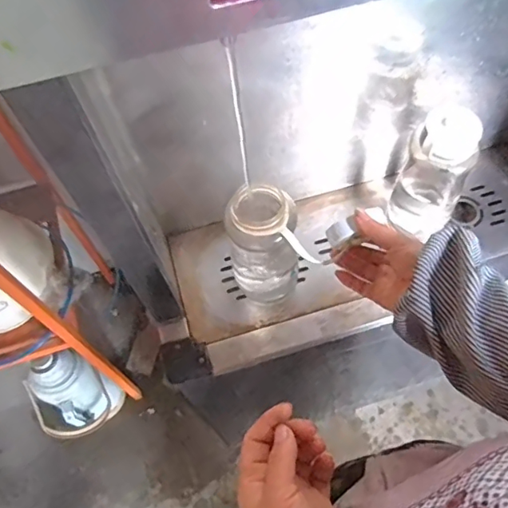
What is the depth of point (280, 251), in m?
0.603
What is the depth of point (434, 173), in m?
0.632
